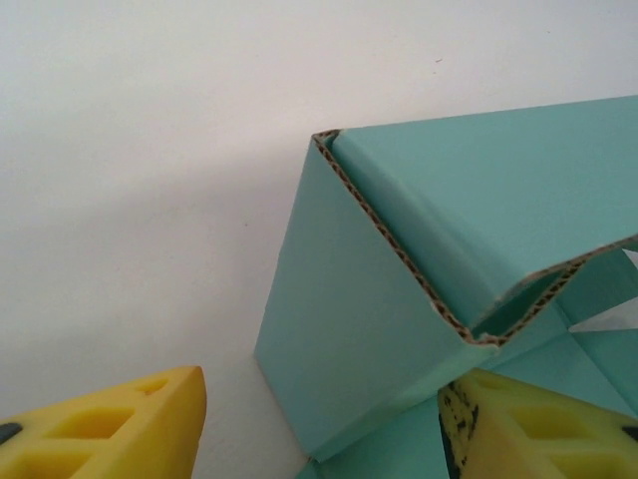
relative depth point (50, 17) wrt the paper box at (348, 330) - 119 millimeters
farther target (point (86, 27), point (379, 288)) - Point (86, 27)
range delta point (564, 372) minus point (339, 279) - 89 millimeters
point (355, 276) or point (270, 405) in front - Point (355, 276)
